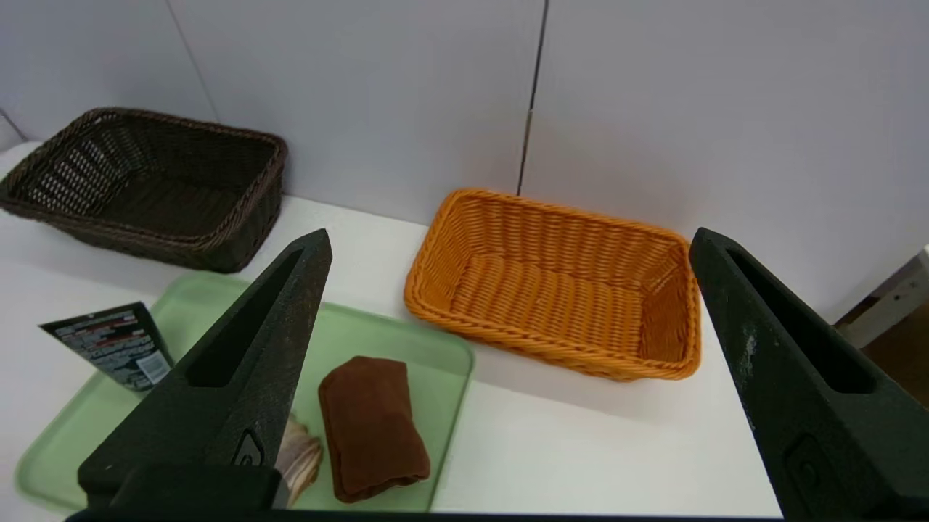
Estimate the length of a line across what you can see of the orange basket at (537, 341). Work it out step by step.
True size ≈ 29.9 cm
Edges: (416, 255), (700, 317)
Size in the image = √((700 − 416)² + (317 − 255)²) = 291 px
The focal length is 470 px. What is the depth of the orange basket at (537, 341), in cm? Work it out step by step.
Distance = focal length × true size ÷ size in the image = 470 × 29.9 ÷ 291 = 48.3 cm
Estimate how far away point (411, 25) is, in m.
0.451
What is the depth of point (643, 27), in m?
0.399
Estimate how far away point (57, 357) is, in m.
0.512
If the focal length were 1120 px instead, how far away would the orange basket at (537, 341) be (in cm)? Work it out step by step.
Distance = focal length × true size ÷ size in the image = 1120 × 29.9 ÷ 291 = 115.1 cm
